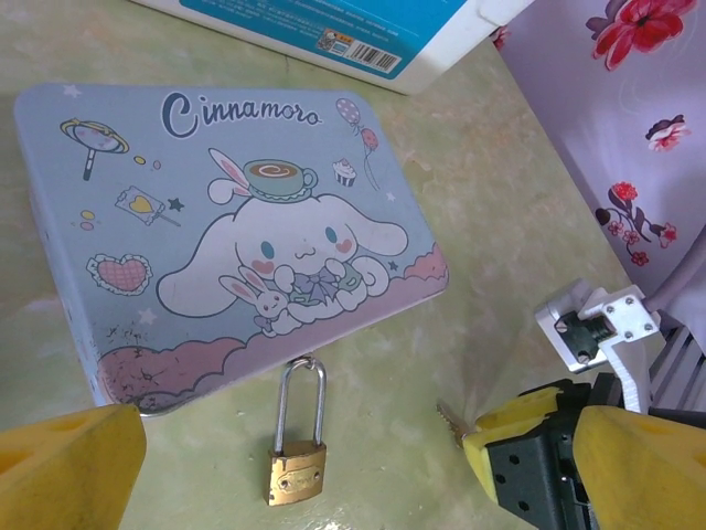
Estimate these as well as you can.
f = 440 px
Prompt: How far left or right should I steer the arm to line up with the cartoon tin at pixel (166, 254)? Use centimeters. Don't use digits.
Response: Seven centimetres to the left

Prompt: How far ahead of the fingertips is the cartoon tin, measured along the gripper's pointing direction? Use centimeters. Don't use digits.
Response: Seven centimetres

